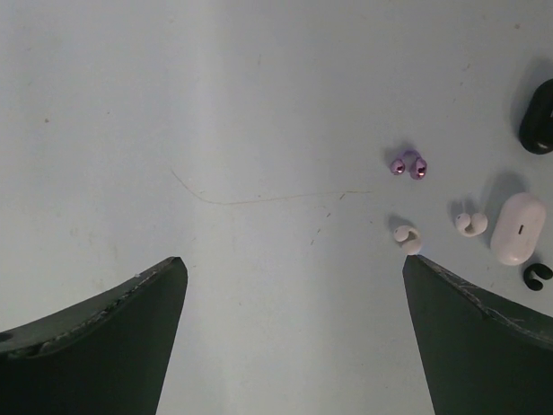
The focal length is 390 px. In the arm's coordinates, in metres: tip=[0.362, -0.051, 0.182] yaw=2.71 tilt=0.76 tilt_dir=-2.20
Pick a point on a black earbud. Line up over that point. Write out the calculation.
Black earbud: at (537, 269)
Going straight down, the gripper lands at: (258, 213)
Error right in the image ≈ 0.266 m
Error up in the image ≈ -0.060 m
Image right, in the arm's axes = (cos(yaw), sin(yaw)) = (cos(2.71), sin(2.71)) = (-0.908, 0.418)
Image up, in the arm's axes = (-sin(yaw), cos(yaw)) = (-0.418, -0.908)
Move = error right × image right + error up × image up = 0.266 × (-0.908, 0.418) + (-0.060) × (-0.418, -0.908) = (-0.216, 0.166) m
Goal = tip + move = (0.362, -0.051) + (-0.216, 0.166) = (0.146, 0.115) m
Distance to move = √((-0.216)² + 0.166²) = 0.272 m
Lined up before moving (within 0.02 m)? 0.272 ≥ 0.02, so no
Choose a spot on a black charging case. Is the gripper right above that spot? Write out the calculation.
Black charging case: at (545, 125)
Going straight down, the gripper lands at: (258, 213)
Error right in the image ≈ 0.245 m
Error up in the image ≈ 0.072 m
Image right, in the arm's axes = (cos(yaw), sin(yaw)) = (cos(2.71), sin(2.71)) = (-0.908, 0.418)
Image up, in the arm's axes = (-sin(yaw), cos(yaw)) = (-0.418, -0.908)
Move = error right × image right + error up × image up = 0.245 × (-0.908, 0.418) + 0.072 × (-0.418, -0.908) = (-0.253, 0.037) m
Goal = tip + move = (0.362, -0.051) + (-0.253, 0.037) = (0.109, -0.014) m
Distance to move = √((-0.253)² + 0.037²) = 0.256 m
Lined up (within 0.02 m)? 0.256 ≥ 0.02, so no
